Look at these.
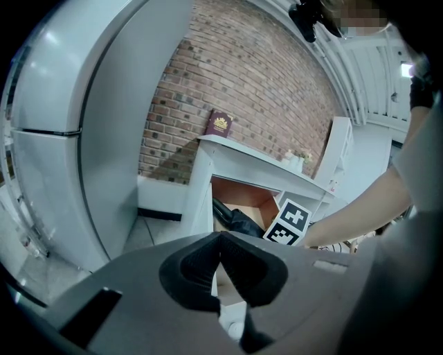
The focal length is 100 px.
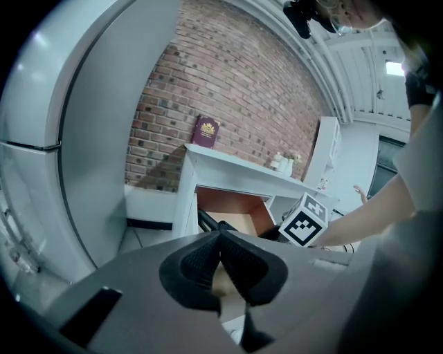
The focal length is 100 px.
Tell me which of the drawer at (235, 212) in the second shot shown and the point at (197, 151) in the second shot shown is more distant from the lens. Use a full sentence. Between the drawer at (235, 212) in the second shot shown and the point at (197, 151) in the second shot shown, the more distant from the lens is the drawer at (235, 212) in the second shot shown.
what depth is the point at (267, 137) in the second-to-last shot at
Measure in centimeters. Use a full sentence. The range from the camera to the point at (267, 137) in the second-to-last shot is 89.1 cm.
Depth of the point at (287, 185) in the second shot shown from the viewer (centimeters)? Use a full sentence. The estimated depth of the point at (287, 185) in the second shot shown from the camera is 39.2 cm.
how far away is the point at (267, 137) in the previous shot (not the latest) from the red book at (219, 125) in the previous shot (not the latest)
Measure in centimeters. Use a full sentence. A string stretched from the red book at (219, 125) in the previous shot (not the latest) to the point at (267, 137) in the previous shot (not the latest) would measure 48.0 cm.
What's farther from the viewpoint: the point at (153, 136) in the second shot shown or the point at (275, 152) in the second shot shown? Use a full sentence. Out of the point at (153, 136) in the second shot shown and the point at (275, 152) in the second shot shown, the one further from the camera is the point at (275, 152) in the second shot shown.
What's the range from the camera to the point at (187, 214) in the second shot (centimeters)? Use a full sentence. The photo places the point at (187, 214) in the second shot at a depth of 28.2 cm.
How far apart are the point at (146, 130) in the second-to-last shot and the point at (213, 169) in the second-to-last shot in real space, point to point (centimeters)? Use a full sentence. A string stretched from the point at (146, 130) in the second-to-last shot to the point at (213, 169) in the second-to-last shot would measure 66.5 cm.
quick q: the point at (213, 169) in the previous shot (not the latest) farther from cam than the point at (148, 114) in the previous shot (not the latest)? no
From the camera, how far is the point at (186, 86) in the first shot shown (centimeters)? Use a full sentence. The range from the camera to the point at (186, 86) in the first shot shown is 56.3 cm.
